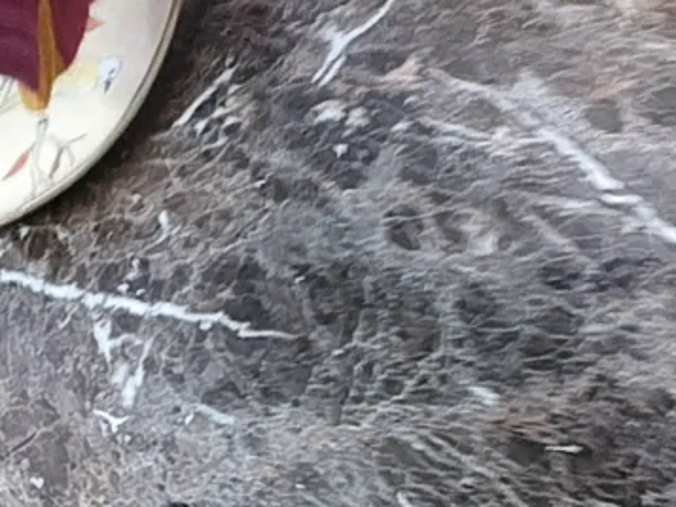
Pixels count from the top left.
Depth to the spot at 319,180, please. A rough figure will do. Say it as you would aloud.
twenty-five centimetres
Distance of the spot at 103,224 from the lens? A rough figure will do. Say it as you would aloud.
twenty-nine centimetres
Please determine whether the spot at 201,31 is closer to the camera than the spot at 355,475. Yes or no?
no
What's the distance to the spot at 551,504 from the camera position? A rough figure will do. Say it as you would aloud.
seventeen centimetres
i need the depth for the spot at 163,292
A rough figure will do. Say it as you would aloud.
twenty-five centimetres
